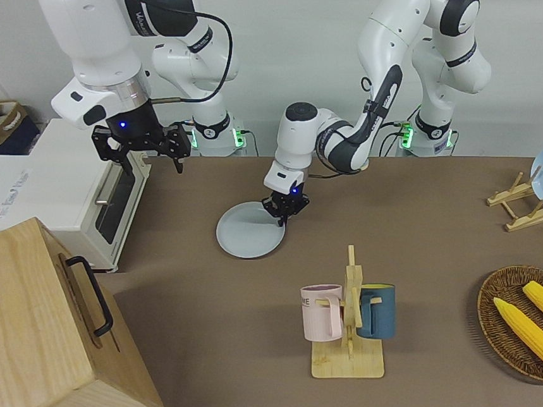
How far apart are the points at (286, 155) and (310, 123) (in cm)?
9.5
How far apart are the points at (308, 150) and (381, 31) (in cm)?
29.3
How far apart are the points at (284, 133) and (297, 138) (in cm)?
3.1
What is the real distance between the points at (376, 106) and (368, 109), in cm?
1.7
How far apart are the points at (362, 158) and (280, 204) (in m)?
0.258
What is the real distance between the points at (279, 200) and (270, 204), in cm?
2.7
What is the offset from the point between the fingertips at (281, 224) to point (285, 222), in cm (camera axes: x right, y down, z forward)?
1.2, -0.5, -1.6
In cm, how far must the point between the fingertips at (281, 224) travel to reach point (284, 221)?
2.2
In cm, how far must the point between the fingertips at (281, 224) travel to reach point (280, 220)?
2.3
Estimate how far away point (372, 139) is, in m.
0.888
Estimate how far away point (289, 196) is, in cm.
97.1
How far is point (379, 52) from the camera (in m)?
0.822
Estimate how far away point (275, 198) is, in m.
0.993
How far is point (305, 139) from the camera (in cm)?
85.0
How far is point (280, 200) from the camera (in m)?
1.004
